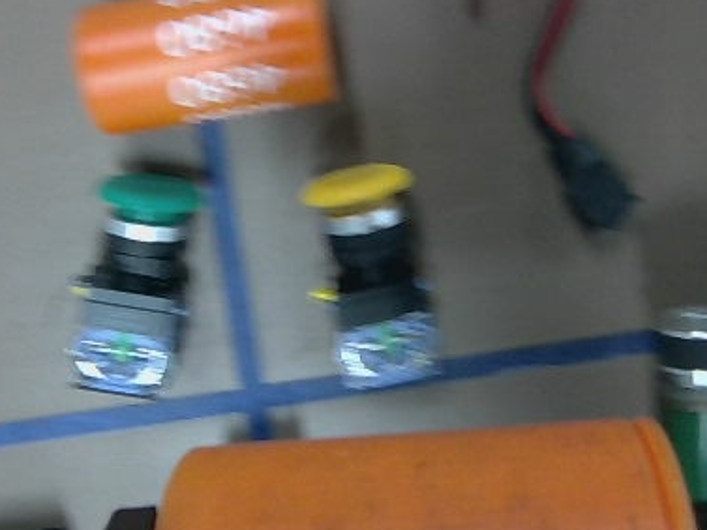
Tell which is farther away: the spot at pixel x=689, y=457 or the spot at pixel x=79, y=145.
the spot at pixel x=79, y=145

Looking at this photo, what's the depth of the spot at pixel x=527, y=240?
340mm

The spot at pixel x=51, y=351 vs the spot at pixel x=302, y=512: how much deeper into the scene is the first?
214mm

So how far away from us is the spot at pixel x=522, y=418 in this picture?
357mm

